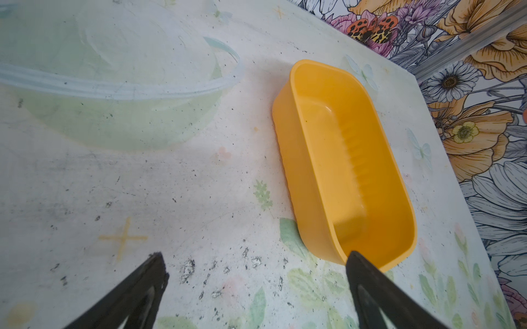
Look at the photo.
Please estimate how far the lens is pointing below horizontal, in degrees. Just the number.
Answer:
56
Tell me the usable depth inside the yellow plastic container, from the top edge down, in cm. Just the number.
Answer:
6.5
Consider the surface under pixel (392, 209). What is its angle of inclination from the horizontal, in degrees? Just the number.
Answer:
89
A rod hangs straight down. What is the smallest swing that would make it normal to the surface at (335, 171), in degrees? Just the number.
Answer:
1
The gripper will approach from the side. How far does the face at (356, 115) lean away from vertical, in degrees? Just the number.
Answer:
3
